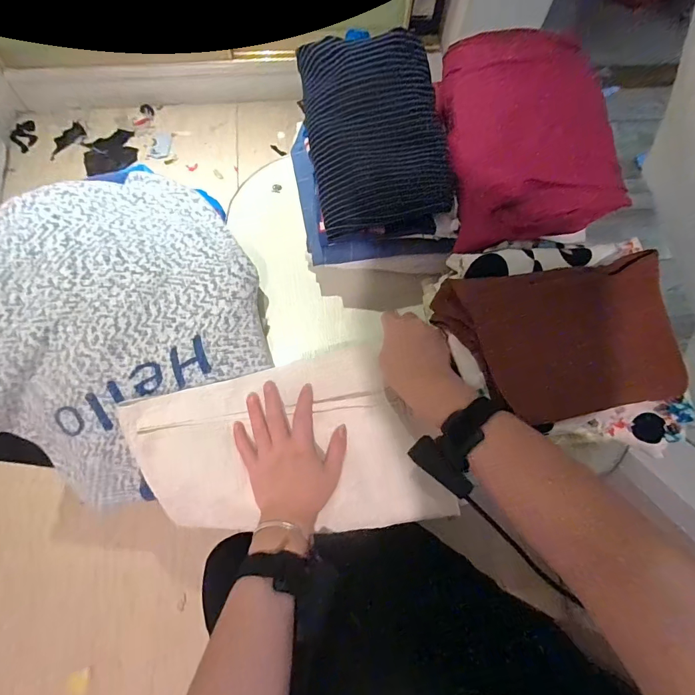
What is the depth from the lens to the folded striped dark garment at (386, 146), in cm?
48.2
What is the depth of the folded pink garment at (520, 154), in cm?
46.0
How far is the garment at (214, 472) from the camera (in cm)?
48.0
